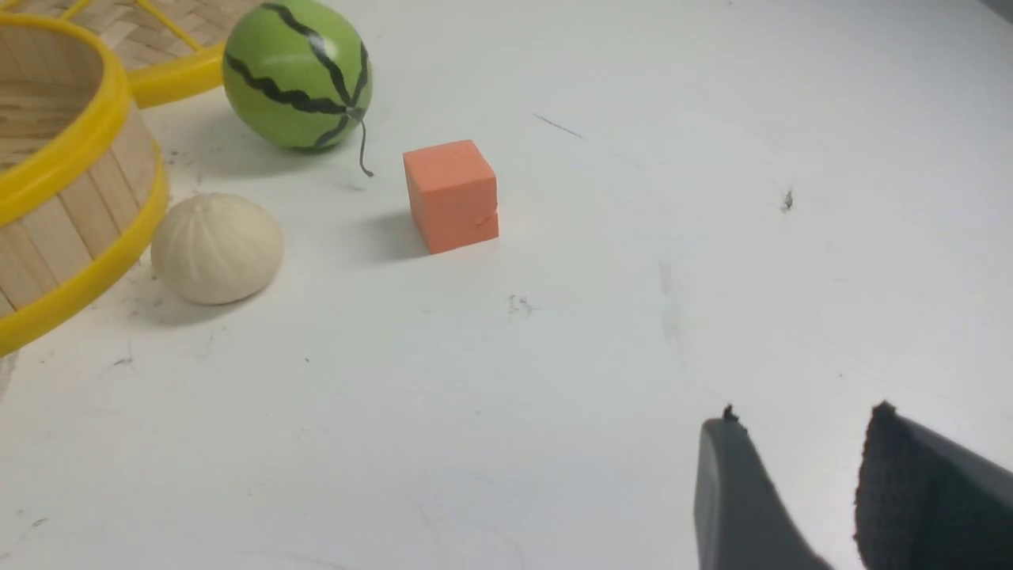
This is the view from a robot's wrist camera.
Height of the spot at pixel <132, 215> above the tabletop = 0.8 inches
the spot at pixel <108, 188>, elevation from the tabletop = 1.5 inches
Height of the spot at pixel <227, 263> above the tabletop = 1.0 inches
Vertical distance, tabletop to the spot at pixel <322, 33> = 2.6 inches
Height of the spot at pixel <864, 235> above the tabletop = 0.0 inches
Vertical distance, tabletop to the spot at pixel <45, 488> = 0.0 inches
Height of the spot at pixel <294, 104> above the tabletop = 1.5 inches
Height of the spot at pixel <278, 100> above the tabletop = 1.6 inches
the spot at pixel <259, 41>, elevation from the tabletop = 2.6 inches
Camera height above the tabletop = 8.3 inches
